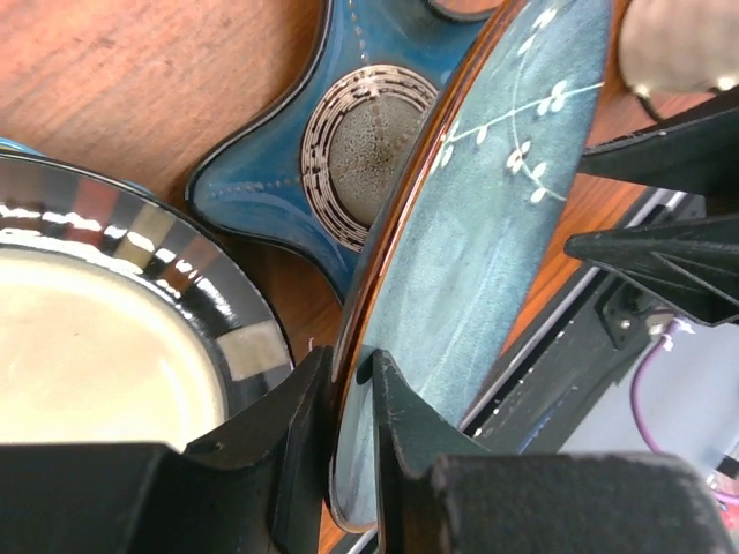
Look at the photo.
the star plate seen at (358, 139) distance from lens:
247 mm
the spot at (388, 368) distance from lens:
119 mm
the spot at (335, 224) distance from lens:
251 mm
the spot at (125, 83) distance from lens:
192 mm
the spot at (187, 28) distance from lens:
198 mm
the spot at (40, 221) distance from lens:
152 mm
